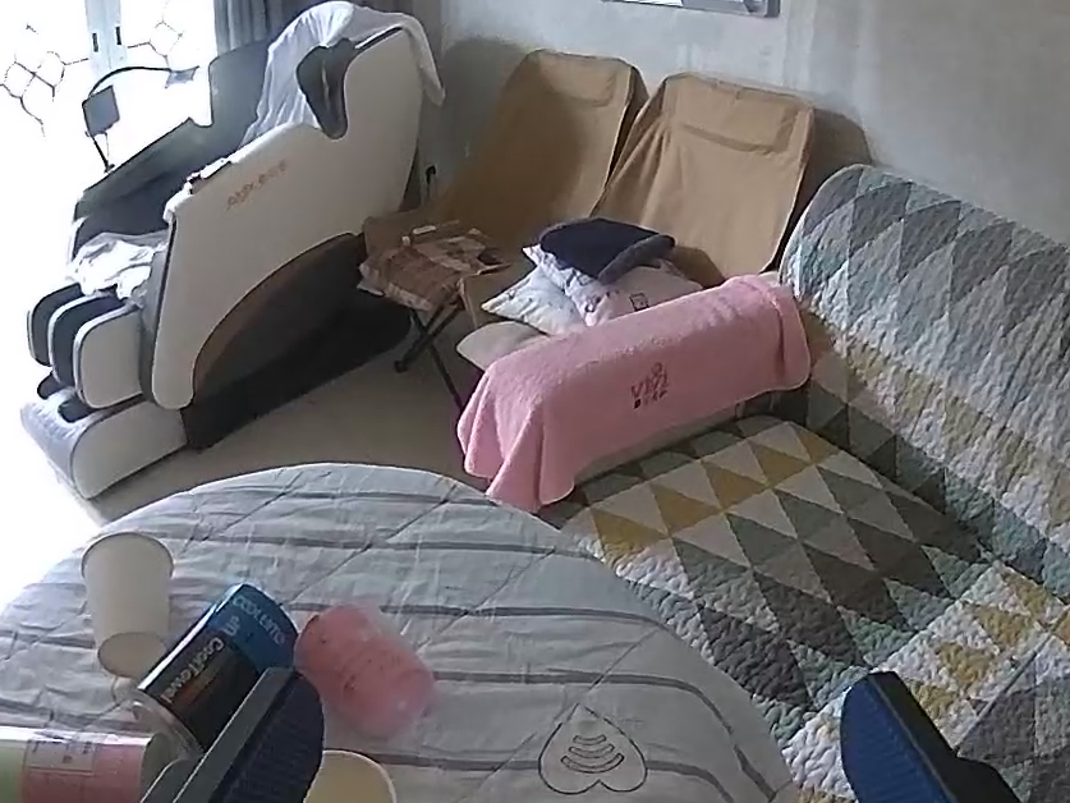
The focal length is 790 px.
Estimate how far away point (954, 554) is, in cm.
112.8
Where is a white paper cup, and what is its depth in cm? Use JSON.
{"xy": [127, 568], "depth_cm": 49.4}
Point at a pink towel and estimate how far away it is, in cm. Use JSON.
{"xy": [560, 405], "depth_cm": 111.6}
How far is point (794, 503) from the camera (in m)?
1.213
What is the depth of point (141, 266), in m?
1.767
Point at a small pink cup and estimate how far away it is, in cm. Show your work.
Position in the image: (368, 677)
Endpoints: (313, 616), (411, 724)
Size in pixels = sqrt((411 - 313)**2 + (724 - 616)**2) = 146 px
Physical size ~ 8.9 cm
Depth = focal length * physical size / size in pixels = 790 * 8.9 / 146 = 48.2 cm
